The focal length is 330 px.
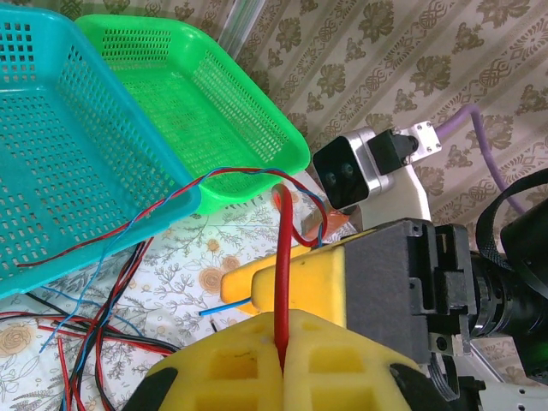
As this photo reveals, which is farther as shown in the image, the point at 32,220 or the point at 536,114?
the point at 536,114

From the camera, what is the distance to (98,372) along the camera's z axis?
327mm

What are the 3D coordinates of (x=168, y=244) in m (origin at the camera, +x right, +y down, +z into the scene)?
(-0.150, 0.053, 0.460)

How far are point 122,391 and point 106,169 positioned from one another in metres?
0.28

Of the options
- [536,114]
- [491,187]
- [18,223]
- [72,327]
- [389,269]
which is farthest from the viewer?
[491,187]

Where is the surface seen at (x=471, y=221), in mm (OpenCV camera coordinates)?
(362, 28, 616)

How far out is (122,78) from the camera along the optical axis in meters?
0.59

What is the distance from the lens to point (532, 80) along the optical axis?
0.50 meters

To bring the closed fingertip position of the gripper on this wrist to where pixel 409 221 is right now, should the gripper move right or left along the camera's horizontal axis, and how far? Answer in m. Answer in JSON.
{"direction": "right", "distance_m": 0.056}

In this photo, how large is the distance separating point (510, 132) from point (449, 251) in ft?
1.66

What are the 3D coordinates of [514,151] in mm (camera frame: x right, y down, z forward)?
(390, -89, 542)

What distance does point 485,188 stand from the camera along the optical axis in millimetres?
584

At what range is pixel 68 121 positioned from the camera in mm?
478

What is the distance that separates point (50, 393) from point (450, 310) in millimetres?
356

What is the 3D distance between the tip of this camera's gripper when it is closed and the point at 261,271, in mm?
42

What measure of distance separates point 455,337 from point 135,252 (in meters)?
0.38

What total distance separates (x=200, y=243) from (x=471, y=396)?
15.18 inches

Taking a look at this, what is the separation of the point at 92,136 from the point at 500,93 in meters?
0.63

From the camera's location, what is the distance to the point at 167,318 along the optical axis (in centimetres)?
40.3

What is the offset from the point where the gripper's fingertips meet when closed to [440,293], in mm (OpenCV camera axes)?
(70, 4, 52)

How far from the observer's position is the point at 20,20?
16.60 inches

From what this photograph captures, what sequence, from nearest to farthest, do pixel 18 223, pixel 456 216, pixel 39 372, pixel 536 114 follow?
1. pixel 39 372
2. pixel 18 223
3. pixel 536 114
4. pixel 456 216

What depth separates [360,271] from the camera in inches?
5.00

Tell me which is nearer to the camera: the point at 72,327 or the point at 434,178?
the point at 72,327

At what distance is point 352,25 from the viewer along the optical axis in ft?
2.06

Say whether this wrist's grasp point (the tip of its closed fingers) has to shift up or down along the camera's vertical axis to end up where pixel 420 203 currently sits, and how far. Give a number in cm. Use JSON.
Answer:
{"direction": "up", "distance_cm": 3.6}
